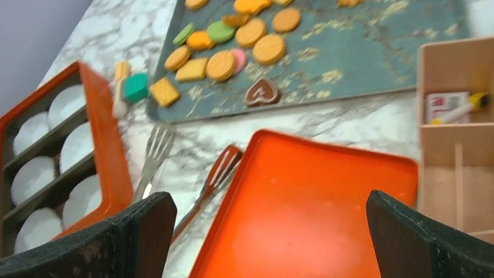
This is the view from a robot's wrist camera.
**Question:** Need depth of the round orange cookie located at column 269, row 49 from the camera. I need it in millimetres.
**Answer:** 474 mm.

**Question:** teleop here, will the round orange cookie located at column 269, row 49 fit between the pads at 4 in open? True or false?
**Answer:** True.

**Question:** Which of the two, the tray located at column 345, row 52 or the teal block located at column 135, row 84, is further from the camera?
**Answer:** The teal block.

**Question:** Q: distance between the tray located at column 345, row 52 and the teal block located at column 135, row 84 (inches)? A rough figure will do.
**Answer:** 13 in.

